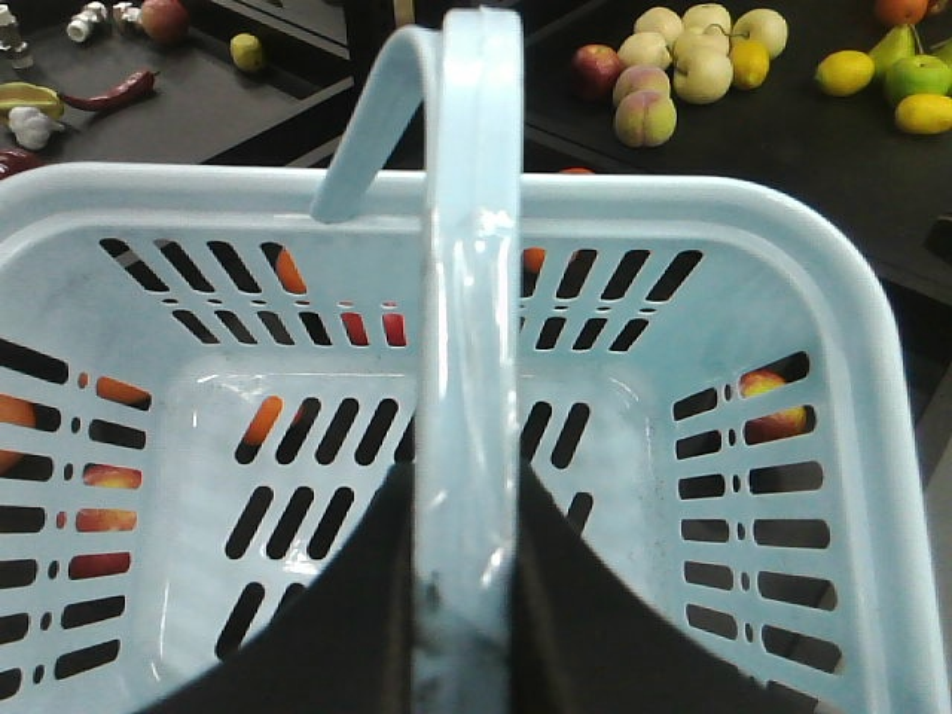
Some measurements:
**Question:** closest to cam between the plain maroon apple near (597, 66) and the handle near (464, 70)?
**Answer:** the handle

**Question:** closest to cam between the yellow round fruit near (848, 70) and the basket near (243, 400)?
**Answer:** the basket

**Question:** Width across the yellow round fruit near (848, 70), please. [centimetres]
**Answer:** 7.9 centimetres

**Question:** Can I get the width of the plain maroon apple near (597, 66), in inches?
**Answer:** 2.7 inches

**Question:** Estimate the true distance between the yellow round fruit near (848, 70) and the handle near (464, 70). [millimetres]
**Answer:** 1129 millimetres

